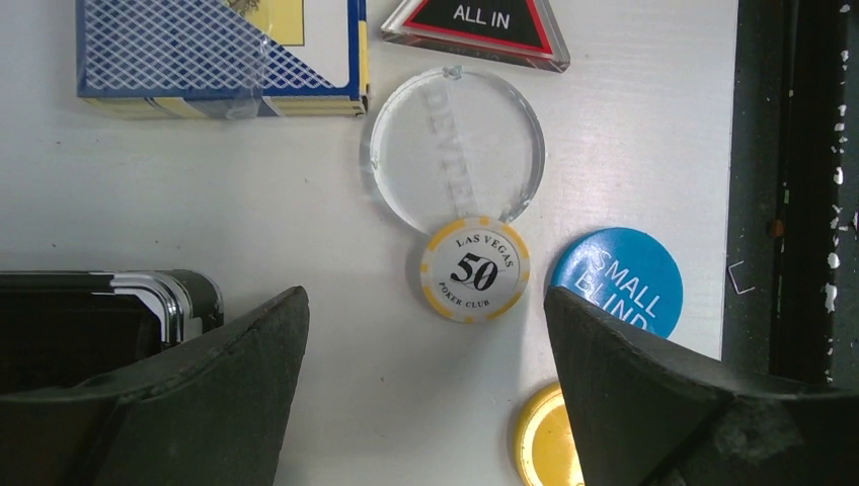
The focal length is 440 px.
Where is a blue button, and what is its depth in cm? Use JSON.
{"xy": [616, 267], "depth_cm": 16.3}
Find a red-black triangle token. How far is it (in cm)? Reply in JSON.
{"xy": [502, 22], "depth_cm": 16.0}
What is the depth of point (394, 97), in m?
0.158
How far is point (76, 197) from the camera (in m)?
0.157
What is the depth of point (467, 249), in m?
0.154
